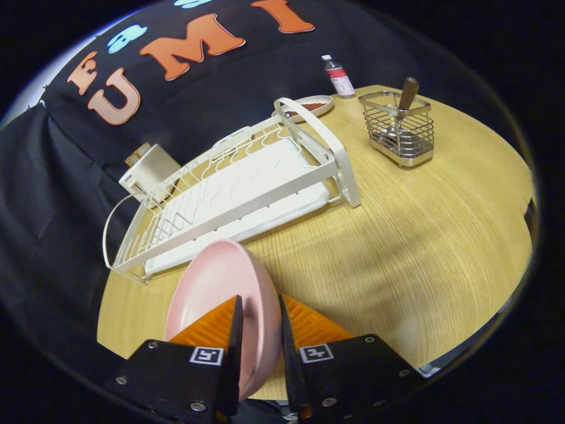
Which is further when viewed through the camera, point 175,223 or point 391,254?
point 175,223

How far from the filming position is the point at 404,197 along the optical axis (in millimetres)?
209

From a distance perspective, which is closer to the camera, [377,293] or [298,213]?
[377,293]

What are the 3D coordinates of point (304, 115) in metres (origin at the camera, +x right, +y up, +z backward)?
(0.027, 0.119, -0.183)

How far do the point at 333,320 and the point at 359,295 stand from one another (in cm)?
3.5

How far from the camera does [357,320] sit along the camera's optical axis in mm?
136

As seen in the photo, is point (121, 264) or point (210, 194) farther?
point (210, 194)

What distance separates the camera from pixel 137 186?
0.424m

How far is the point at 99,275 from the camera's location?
49.4cm

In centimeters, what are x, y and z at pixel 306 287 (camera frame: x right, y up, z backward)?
(2.6, -8.6, -18.0)

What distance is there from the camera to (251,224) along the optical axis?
265 mm

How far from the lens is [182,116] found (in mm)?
597

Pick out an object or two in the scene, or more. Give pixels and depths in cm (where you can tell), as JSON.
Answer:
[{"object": "dish rack", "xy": [238, 188], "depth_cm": 34.9}, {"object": "wire basket", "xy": [399, 133]}, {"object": "worktop", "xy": [402, 248], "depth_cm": 16.8}]

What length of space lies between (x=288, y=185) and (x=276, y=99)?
0.617 metres

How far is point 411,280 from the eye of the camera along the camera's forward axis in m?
0.141

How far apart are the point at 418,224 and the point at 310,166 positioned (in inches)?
8.09

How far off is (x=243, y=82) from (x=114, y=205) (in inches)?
33.37

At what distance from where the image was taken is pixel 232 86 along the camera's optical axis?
542mm
